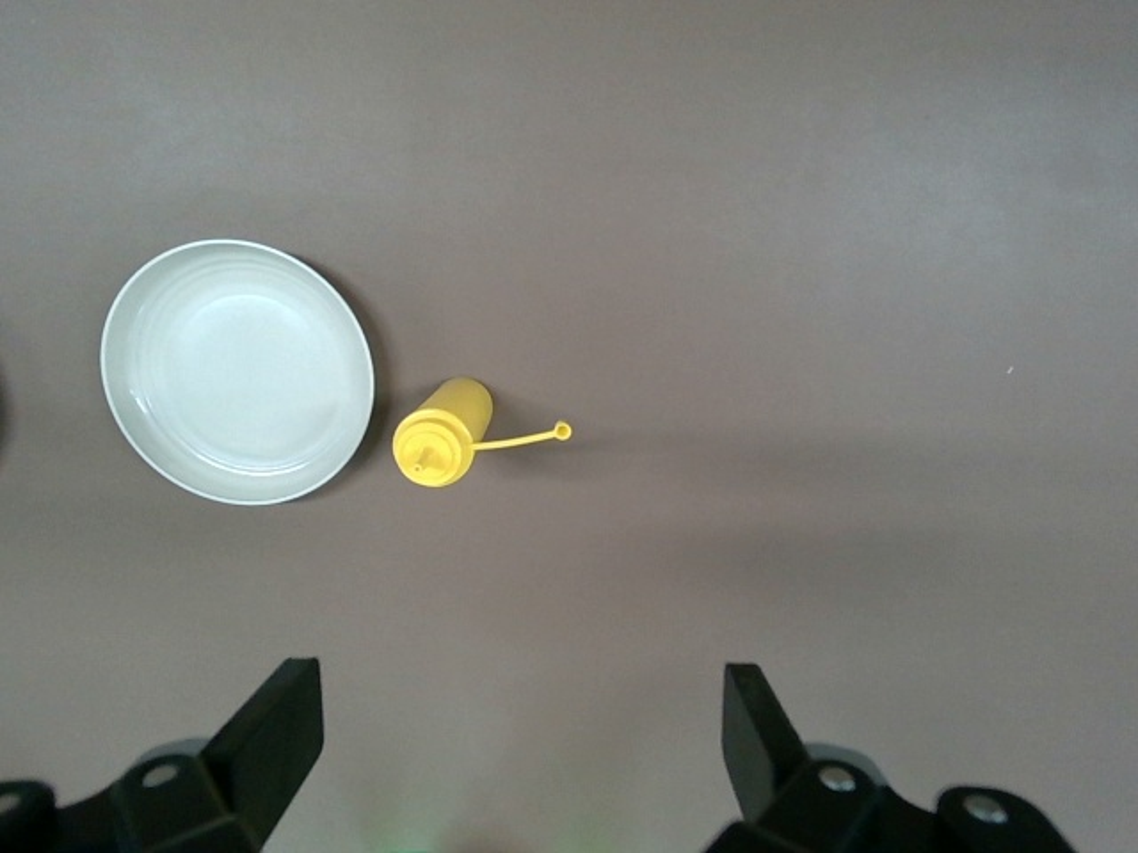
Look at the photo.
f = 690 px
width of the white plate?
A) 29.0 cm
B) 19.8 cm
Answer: B
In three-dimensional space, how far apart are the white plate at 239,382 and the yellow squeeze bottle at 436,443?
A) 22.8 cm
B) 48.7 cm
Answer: A
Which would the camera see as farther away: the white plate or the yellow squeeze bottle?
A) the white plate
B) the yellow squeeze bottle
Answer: A
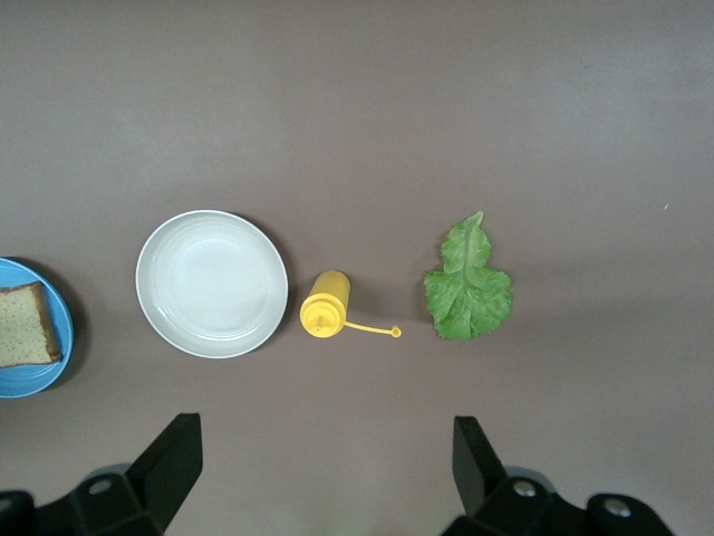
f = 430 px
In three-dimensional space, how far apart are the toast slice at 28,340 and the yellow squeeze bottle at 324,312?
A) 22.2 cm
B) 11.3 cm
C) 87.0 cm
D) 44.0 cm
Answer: D
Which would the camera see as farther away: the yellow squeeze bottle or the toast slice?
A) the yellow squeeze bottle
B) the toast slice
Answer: B
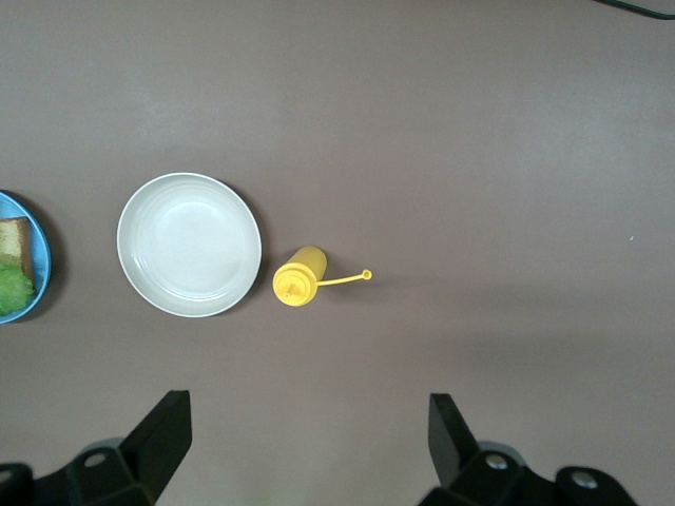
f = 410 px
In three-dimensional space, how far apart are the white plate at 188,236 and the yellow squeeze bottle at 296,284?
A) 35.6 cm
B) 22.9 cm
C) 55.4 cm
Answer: B
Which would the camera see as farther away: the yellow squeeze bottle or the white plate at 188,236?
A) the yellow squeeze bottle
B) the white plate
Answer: B
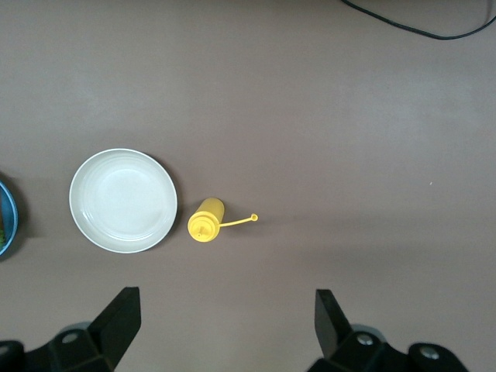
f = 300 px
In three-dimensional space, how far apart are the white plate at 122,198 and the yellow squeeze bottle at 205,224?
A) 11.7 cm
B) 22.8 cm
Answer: B
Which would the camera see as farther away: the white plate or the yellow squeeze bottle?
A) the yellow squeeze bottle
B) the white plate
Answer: B
